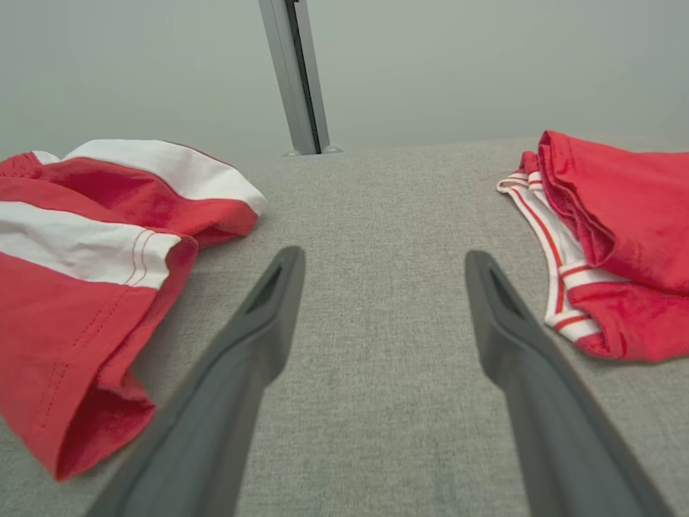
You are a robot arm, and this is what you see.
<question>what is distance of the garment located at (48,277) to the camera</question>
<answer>It's 0.203 m away.</answer>
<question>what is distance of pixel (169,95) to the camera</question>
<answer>It's 0.684 m away.</answer>
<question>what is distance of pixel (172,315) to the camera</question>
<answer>It's 0.241 m away.</answer>
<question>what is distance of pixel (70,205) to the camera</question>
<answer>It's 0.220 m away.</answer>
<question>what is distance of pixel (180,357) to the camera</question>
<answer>It's 0.215 m away.</answer>
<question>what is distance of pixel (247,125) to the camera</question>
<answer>It's 0.705 m away.</answer>
